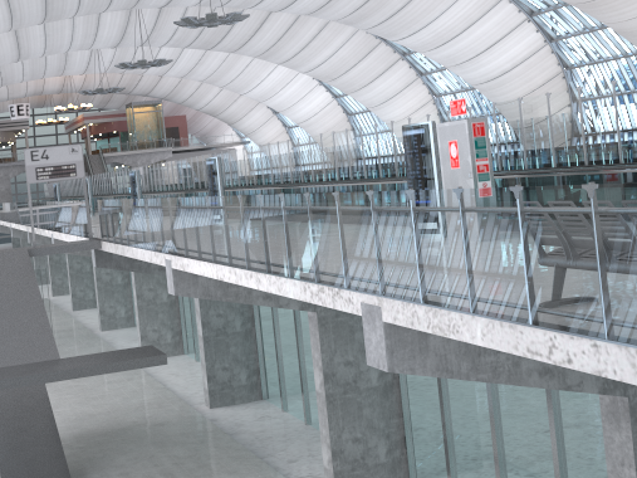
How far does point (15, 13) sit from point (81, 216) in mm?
32167

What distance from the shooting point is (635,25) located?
55166mm

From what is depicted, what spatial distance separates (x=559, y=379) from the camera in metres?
12.0

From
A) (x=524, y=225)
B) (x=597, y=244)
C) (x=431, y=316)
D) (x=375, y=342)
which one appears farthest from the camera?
(x=375, y=342)

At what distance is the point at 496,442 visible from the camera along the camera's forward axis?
18.7 metres

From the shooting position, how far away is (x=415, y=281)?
410 inches

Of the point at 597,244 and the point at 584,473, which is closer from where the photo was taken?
the point at 597,244

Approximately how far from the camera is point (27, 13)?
60760mm

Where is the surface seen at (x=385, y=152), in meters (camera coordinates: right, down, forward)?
(1.57, -2.05, 26.42)

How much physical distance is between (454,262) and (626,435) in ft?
13.4

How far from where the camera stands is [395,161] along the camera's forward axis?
2585cm

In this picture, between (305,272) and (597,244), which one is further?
(305,272)

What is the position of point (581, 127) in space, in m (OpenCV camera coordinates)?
(4.36, -1.86, 18.61)

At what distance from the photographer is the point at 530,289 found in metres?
8.46

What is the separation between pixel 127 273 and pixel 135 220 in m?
27.2

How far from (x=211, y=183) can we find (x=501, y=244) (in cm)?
2282

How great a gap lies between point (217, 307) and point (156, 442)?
4945 millimetres

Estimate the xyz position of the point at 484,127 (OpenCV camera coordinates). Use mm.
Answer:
(2449, -1650, 16504)

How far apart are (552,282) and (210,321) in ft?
77.7

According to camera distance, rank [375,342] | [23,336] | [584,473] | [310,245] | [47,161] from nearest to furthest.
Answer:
[375,342], [310,245], [584,473], [23,336], [47,161]

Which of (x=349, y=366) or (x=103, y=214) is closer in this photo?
(x=349, y=366)

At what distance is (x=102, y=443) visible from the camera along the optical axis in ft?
92.0

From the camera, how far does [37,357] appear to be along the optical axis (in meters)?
23.2
